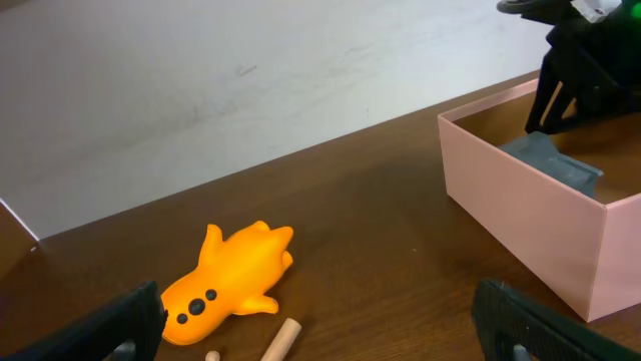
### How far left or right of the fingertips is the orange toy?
Close to 7.4 cm left.

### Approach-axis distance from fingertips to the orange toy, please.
17.3 cm.

